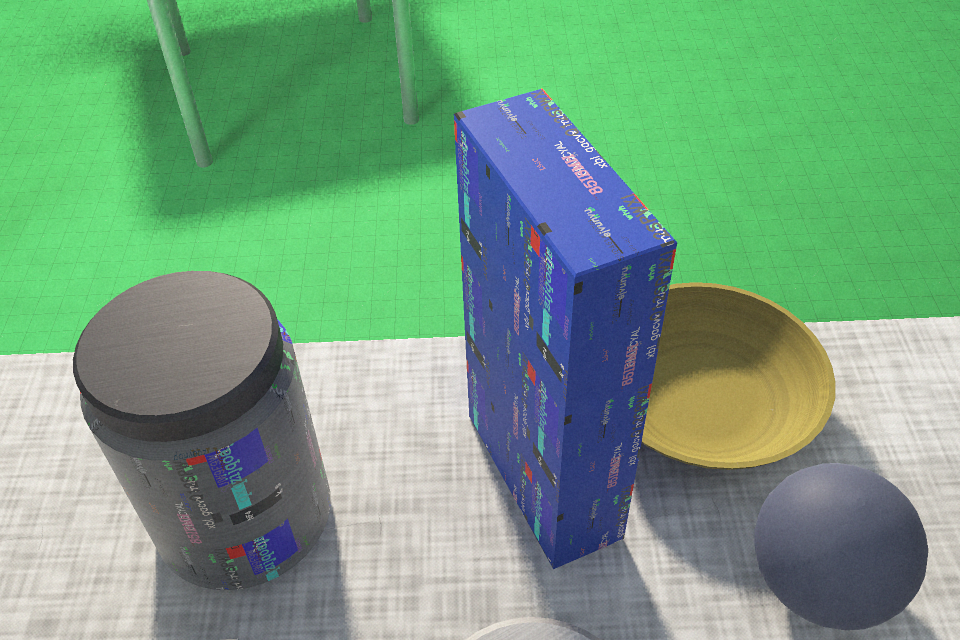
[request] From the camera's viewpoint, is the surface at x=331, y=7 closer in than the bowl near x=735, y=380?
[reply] No
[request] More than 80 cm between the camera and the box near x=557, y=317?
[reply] No
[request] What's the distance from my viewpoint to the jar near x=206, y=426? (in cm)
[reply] It's roughly 33.3 cm from the lens.
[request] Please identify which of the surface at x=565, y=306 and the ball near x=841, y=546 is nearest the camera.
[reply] The surface at x=565, y=306.
